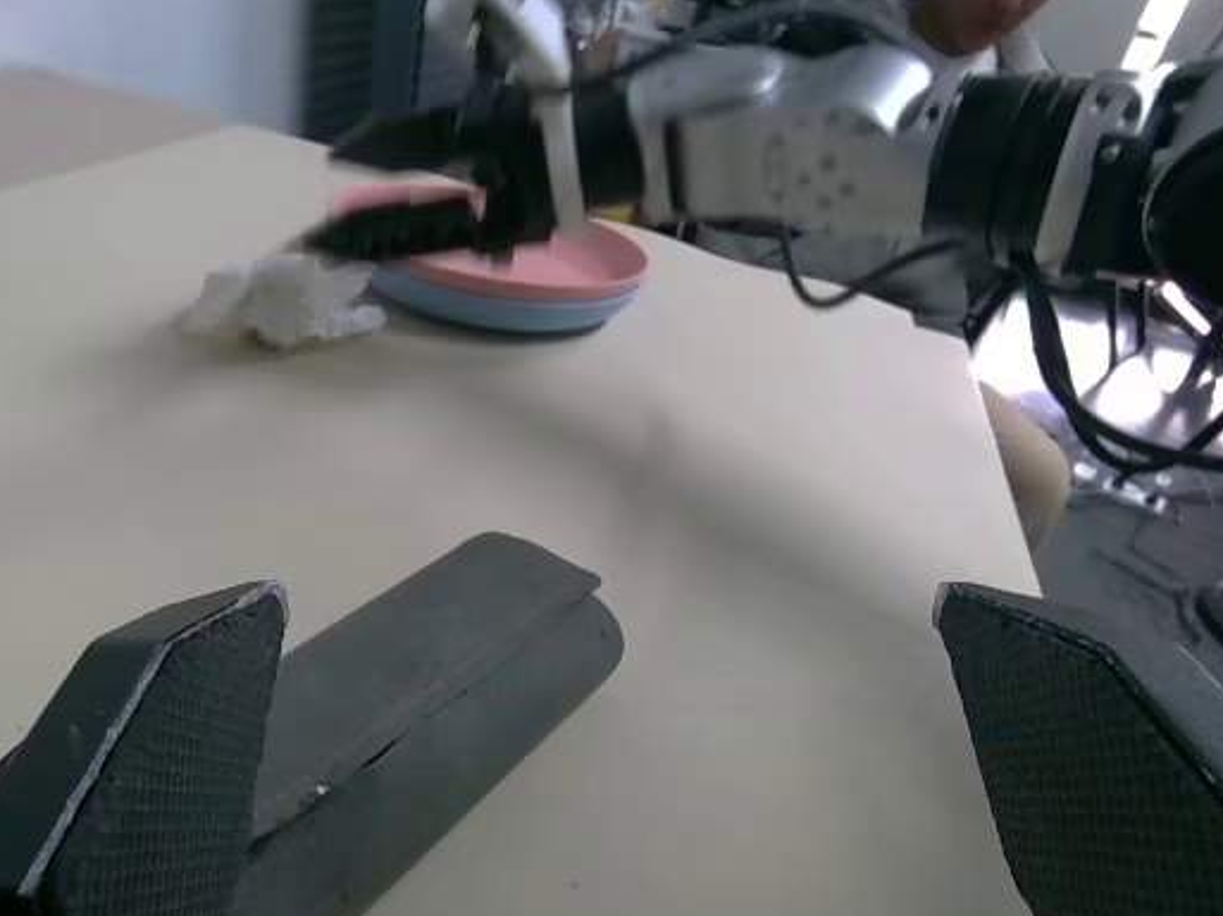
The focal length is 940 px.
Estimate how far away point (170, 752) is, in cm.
7.3
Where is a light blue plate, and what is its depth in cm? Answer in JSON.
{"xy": [477, 308], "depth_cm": 51.4}
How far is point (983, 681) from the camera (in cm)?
9.3
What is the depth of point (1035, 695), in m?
0.083
